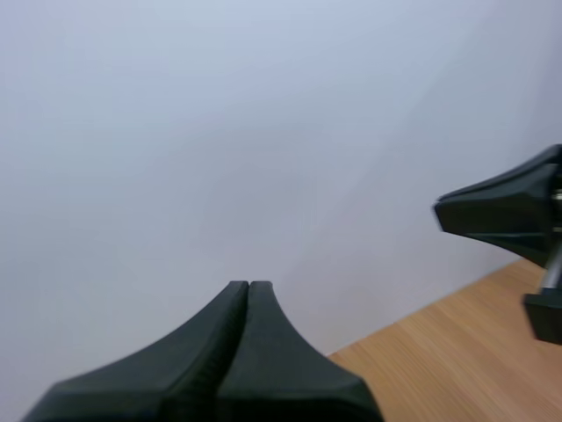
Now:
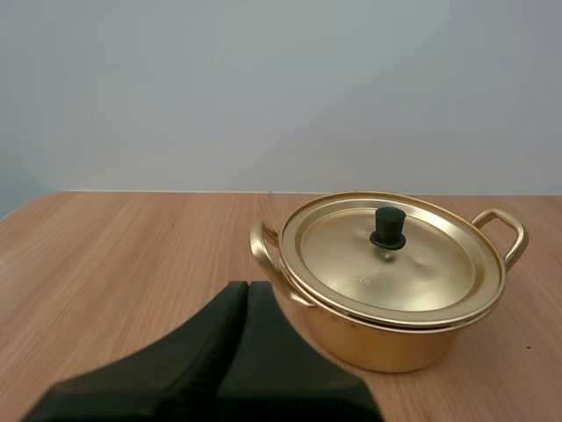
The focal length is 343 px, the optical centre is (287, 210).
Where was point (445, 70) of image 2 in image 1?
[324, 273]
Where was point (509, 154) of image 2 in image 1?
[393, 295]
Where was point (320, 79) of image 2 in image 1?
hidden
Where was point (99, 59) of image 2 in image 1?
[15, 399]
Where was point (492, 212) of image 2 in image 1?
out of view
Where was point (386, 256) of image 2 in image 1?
out of view
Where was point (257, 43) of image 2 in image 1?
[166, 324]
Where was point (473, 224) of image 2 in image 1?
out of view
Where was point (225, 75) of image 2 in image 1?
hidden
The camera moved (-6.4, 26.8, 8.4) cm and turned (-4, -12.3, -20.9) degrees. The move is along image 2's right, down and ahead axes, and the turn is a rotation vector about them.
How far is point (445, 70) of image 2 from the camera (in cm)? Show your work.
Same point in image 1: (324, 273)
Lens distortion: small
Without the rotation = (324, 273) rotated by (4, 12.3, 20.9) degrees = (377, 274)
Shift in y = 274 − 70 = 204 px
Pixels from centre = 274 − 210 = 64 px
Depth = (focal length × move down − pixels from centre × move ahead) ÷ shift = (343 × 26.8 − 64 × 8.4) ÷ 204 = (9192.4 − 537.6) ÷ 204 = 8654.8 ÷ 204 = 42.4 cm
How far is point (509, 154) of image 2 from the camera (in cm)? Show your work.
Same point in image 1: (393, 295)
Lens distortion: small
Without the rotation = (393, 295) rotated by (4, 12.3, 20.9) degrees = (439, 324)
Shift in y = 324 − 154 = 170 px
Pixels from centre = 324 − 210 = 114 px
Depth = (focal length × move down − pixels from centre × move ahead) ÷ shift = (343 × 26.8 − 114 × 8.4) ÷ 170 = (9192.4 − 957.6) ÷ 170 = 8234.8 ÷ 170 = 48.4 cm
